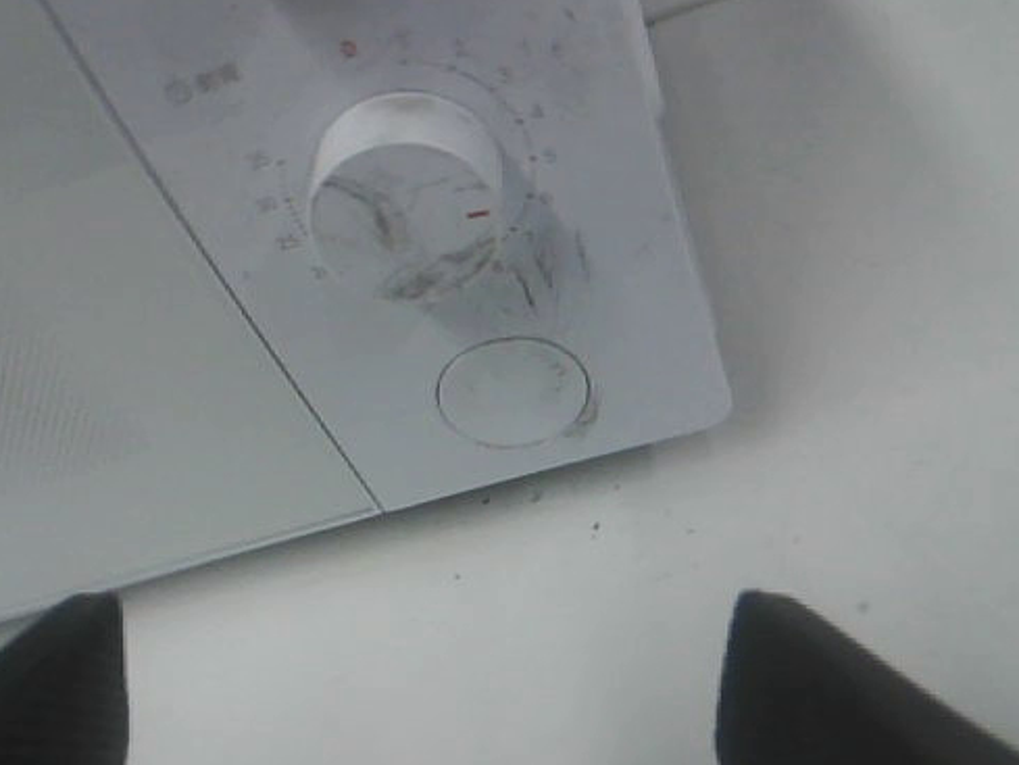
Operator: Estimate the round button located at <517, 390>'s real width, not how big it looks in the image.
Robot: 3 cm
Operator: So how far away from us is the round button located at <517, 390> in this picture?
Robot: 24 cm
